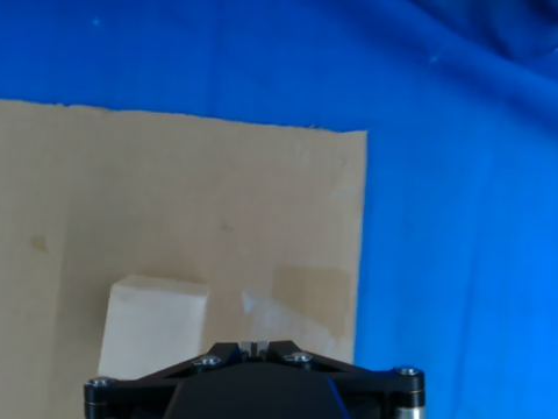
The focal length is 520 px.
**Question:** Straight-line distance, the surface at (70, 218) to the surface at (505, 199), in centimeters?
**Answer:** ~33.5 centimeters

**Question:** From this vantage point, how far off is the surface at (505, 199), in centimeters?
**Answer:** Around 42.2 centimeters.

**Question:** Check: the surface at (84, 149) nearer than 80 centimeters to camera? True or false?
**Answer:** True.

